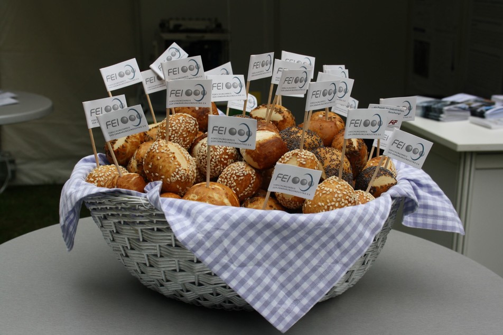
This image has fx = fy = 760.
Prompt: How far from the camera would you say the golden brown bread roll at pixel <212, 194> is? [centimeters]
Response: It's about 94.3 cm away.

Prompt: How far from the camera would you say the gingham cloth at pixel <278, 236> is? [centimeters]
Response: It's about 89.7 cm away.

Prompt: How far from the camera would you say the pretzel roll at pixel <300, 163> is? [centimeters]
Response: It's about 98.0 cm away.

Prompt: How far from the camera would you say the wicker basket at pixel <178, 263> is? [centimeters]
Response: It's about 92.7 cm away.

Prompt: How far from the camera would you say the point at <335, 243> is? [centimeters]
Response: It's about 91.0 cm away.

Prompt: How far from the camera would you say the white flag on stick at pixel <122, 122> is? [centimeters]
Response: It's about 98.6 cm away.

